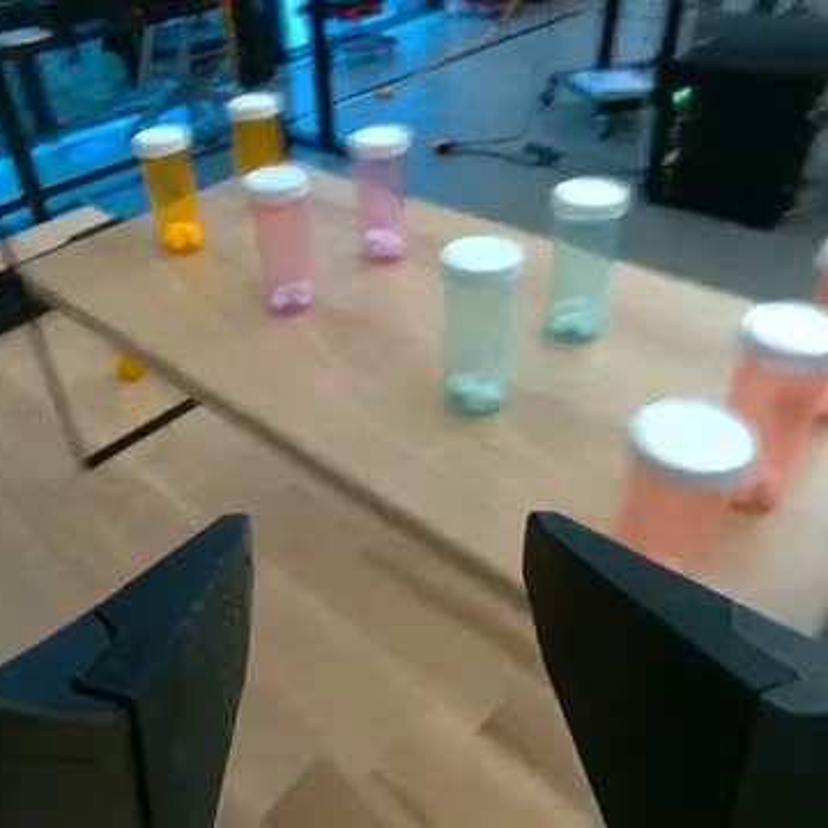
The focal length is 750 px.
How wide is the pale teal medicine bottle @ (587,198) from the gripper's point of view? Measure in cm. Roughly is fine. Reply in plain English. A grasp on the pale teal medicine bottle @ (587,198) requires a jaw opening of about 2 centimeters.
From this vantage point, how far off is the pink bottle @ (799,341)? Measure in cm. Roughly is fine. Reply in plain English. The range from the camera to the pink bottle @ (799,341) is 20 centimeters.
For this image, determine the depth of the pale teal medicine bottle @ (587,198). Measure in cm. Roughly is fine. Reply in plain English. In camera coordinates, the pale teal medicine bottle @ (587,198) has a depth of 28 centimeters.
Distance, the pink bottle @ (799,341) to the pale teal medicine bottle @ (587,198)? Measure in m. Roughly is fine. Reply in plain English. Going straight from the pink bottle @ (799,341) to the pale teal medicine bottle @ (587,198) covers 0.11 meters.
